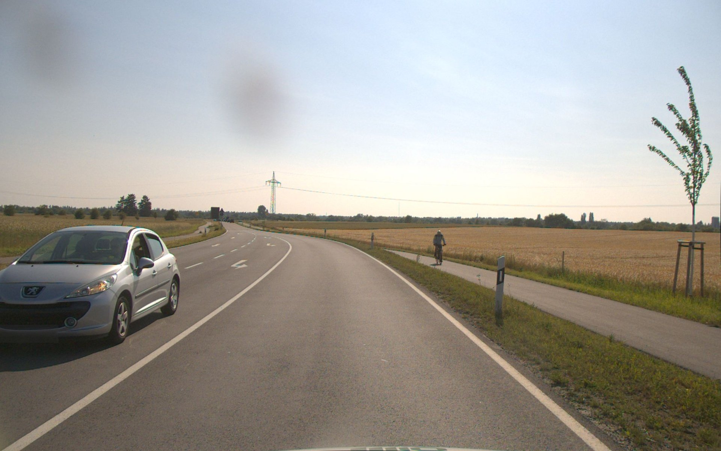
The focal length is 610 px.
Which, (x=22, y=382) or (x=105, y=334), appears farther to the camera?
(x=105, y=334)

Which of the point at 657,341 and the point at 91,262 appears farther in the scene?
the point at 657,341

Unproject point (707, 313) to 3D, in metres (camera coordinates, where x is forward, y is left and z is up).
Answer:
(13.11, -7.38, -1.89)

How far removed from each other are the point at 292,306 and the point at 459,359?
16.3 ft

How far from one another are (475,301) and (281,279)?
6.94 meters

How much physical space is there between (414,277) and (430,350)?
9.90 metres

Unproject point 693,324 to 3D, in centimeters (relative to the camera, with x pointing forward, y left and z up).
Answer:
(1213, -653, -195)

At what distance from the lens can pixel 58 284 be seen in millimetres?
7425

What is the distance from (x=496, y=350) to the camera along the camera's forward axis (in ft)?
24.6

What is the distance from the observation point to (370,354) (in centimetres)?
729

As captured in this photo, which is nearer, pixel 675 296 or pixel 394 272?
pixel 675 296

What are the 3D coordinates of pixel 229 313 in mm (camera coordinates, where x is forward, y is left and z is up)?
(10561, 2392, -1522)

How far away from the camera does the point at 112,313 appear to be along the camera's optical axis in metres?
7.61

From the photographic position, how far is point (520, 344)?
25.6 ft

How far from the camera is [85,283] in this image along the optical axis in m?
7.54

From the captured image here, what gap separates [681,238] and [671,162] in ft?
7.05

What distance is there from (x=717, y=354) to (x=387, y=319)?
4929mm

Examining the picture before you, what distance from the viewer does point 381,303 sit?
1197 centimetres

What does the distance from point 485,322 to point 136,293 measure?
17.2ft

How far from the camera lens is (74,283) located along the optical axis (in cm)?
748

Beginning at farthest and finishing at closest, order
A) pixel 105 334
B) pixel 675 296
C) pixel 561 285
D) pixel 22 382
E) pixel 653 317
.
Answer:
pixel 561 285 → pixel 675 296 → pixel 653 317 → pixel 105 334 → pixel 22 382

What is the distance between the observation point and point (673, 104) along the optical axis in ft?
57.0

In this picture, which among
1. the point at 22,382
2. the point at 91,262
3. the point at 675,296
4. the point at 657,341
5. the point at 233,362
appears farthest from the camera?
the point at 675,296
